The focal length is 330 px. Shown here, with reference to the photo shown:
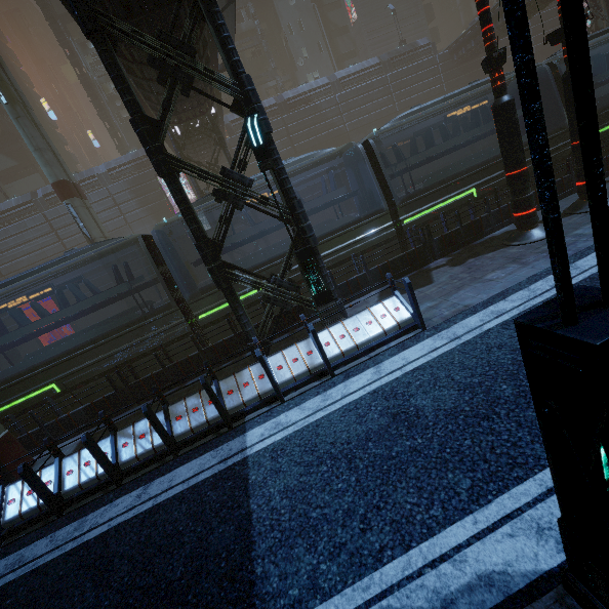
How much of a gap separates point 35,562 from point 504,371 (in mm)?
8362

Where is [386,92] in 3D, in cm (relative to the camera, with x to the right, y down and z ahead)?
(862, -2220, 3456)

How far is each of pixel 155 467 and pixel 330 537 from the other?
443cm

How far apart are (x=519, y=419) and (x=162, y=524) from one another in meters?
5.46

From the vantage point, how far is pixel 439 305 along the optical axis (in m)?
8.15

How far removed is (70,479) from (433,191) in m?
13.6

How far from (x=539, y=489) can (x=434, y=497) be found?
1.07m

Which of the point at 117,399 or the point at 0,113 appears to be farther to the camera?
the point at 0,113

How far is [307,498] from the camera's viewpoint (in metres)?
4.44

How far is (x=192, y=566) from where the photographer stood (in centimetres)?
422

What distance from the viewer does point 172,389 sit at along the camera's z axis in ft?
34.3

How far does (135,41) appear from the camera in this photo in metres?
7.30

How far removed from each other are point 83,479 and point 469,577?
721cm

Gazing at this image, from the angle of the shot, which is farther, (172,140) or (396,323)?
(172,140)

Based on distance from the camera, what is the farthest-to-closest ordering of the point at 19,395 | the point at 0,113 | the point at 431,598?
the point at 0,113 → the point at 19,395 → the point at 431,598

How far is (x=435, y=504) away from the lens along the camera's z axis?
3.62m

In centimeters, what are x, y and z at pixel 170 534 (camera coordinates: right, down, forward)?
(-198, 342, 488)

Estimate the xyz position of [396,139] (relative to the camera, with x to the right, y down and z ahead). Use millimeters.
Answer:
(10069, -17913, 35757)

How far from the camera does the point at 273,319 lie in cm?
1068

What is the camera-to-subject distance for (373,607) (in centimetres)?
300

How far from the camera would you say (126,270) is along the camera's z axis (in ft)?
40.7

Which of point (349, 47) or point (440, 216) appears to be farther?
point (349, 47)

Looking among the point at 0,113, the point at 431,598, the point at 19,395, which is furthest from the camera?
the point at 0,113
